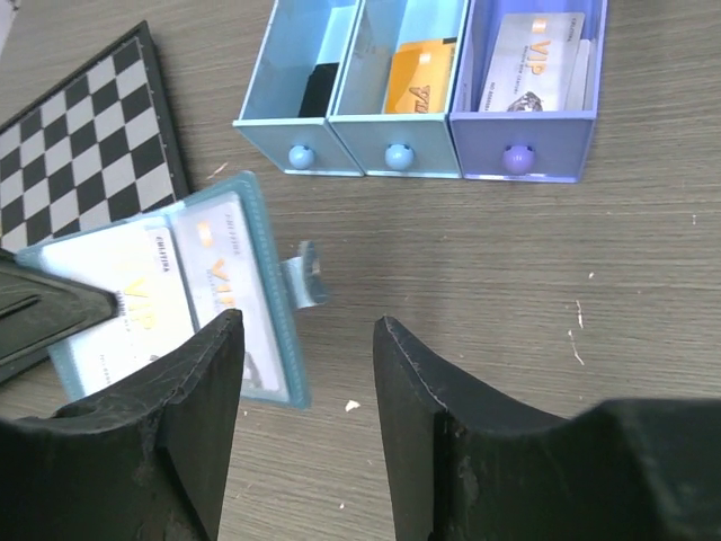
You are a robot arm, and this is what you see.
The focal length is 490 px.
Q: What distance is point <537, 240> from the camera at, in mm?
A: 323 mm.
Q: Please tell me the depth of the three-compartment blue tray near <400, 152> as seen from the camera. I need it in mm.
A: 323 mm.
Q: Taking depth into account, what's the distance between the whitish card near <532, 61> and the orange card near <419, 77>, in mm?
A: 79 mm.
